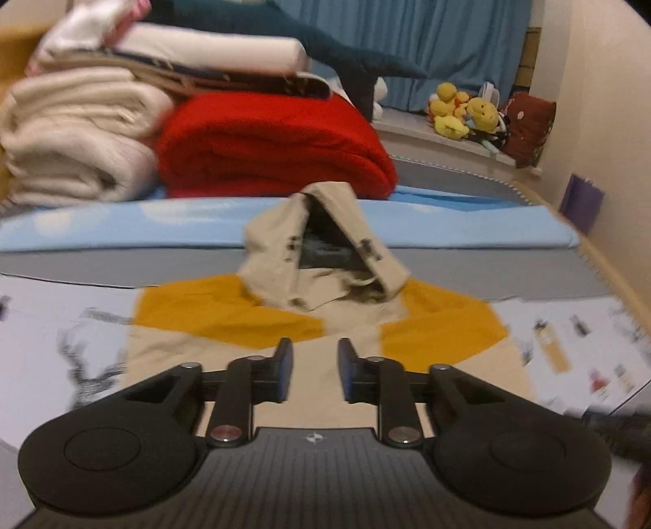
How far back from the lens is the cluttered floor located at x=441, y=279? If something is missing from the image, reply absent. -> absent
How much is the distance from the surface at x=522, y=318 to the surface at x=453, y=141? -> 92.2 cm.
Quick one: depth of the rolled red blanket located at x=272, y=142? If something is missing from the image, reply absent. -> 58.1 cm.
